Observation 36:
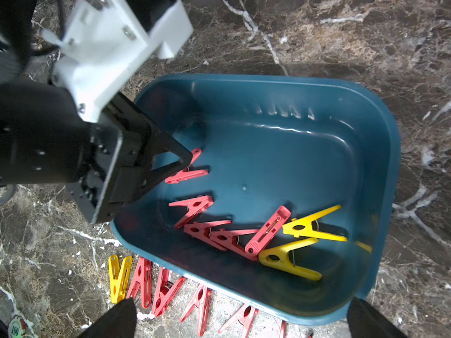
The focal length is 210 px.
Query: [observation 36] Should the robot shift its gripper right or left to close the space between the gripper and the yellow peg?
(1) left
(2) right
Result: 1
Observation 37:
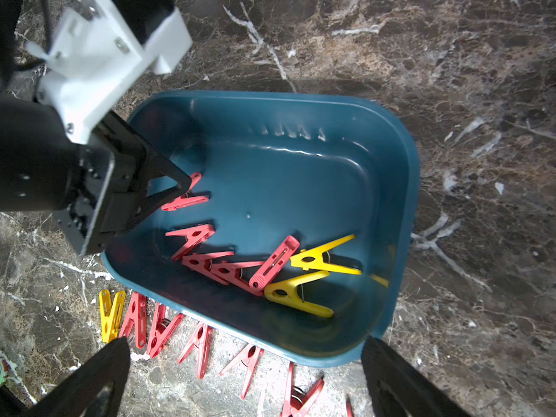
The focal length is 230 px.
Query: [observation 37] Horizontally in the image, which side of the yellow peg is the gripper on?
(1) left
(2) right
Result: 2
